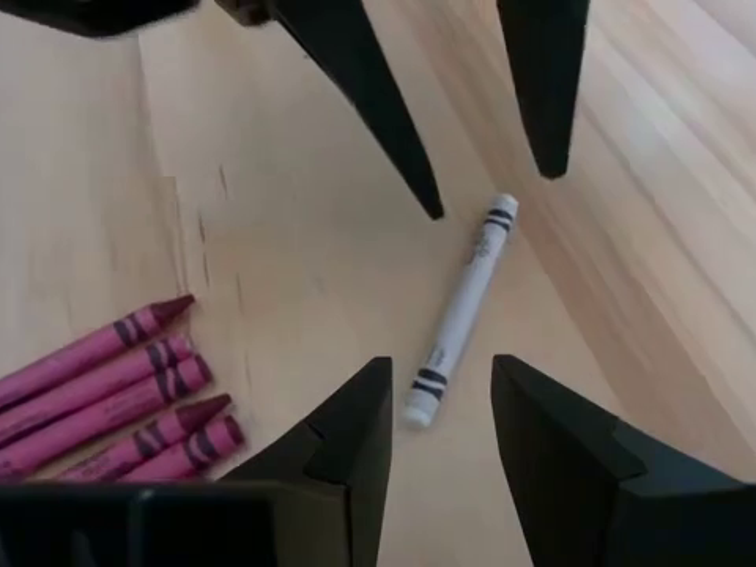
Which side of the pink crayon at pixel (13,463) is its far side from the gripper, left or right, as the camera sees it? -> Left
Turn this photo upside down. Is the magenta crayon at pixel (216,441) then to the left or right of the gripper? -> Right
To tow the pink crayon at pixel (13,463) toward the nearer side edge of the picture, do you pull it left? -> Yes
